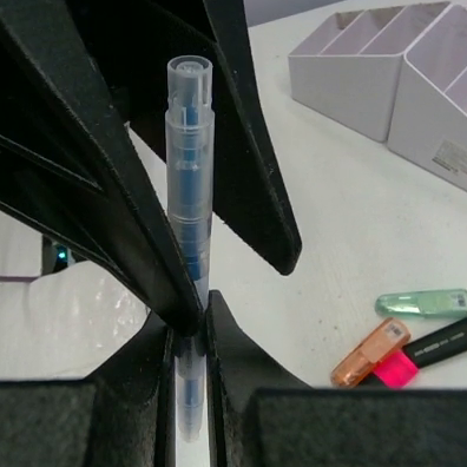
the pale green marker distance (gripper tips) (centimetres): 37.3
